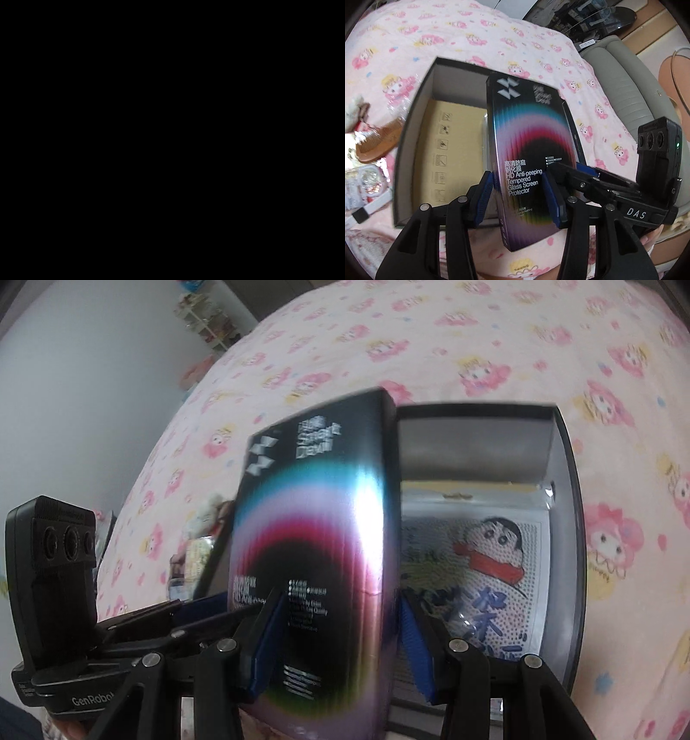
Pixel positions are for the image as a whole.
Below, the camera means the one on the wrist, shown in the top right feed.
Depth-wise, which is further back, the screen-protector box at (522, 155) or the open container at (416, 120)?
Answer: The open container is deeper.
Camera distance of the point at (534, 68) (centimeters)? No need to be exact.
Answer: It's roughly 46 centimeters from the lens.
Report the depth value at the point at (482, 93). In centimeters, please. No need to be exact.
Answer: Looks like 25 centimeters.
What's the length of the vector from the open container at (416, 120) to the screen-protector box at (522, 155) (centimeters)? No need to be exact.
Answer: Roughly 15 centimeters in a straight line.
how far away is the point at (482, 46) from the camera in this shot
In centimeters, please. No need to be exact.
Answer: I'd say 36 centimeters.
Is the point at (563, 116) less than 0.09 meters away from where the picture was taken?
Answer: No
